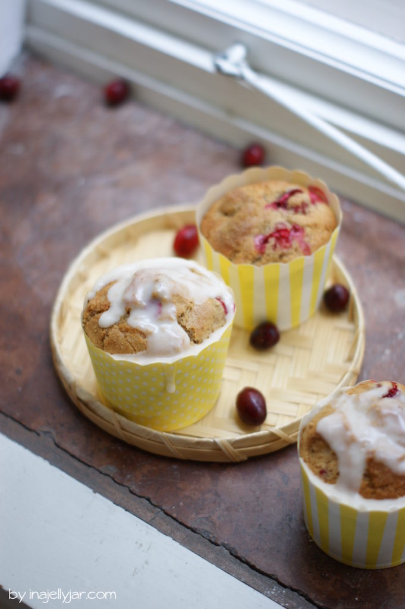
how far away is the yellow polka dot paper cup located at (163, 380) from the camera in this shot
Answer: It's about 50.4 cm away.
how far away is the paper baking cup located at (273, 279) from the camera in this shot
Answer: It's about 54.8 cm away.
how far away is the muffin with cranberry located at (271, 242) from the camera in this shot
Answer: It's about 55.3 cm away.
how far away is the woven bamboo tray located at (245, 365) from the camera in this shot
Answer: It's about 56.8 cm away.
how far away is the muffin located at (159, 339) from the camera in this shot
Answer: It's about 49.8 cm away.
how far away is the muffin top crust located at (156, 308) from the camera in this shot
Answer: It's about 50.7 cm away.
